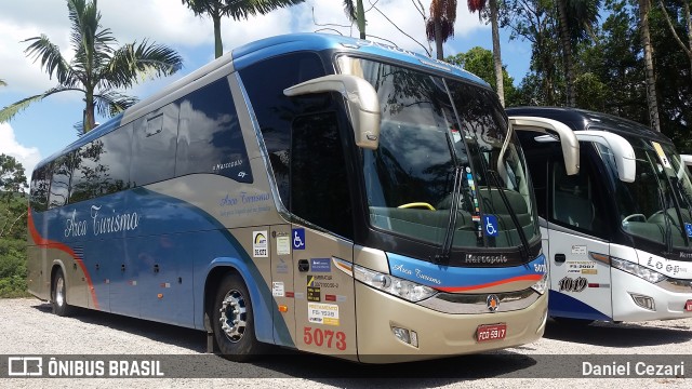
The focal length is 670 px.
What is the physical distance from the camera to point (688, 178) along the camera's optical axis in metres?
9.90

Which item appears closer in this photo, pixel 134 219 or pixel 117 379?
pixel 117 379

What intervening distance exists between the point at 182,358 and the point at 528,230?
4.30 m

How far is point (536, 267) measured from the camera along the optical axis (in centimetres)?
680

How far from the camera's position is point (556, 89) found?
2766cm

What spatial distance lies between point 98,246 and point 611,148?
8.27 metres

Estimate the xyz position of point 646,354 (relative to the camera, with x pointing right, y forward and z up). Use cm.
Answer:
(361, 807, -193)

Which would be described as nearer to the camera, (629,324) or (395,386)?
(395,386)

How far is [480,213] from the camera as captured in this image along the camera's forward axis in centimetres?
632

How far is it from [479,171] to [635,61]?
21392 mm

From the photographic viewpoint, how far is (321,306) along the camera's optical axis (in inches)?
244

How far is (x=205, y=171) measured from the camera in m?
8.10

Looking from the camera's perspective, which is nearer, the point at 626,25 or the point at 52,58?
the point at 52,58

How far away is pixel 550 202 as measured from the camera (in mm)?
9547

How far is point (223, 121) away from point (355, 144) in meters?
2.43

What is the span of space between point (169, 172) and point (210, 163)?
1.29 metres

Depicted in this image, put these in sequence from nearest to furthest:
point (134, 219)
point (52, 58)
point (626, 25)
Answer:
1. point (134, 219)
2. point (52, 58)
3. point (626, 25)

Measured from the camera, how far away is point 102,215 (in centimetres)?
1130

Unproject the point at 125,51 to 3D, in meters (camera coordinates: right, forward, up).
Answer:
(-6.34, 19.31, 4.13)

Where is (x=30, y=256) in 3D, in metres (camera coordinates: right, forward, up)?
(-7.48, 15.90, -1.47)

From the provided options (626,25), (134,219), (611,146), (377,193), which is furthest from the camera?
(626,25)

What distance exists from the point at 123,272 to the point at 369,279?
6.01 meters

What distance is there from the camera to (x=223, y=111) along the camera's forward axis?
7832 millimetres
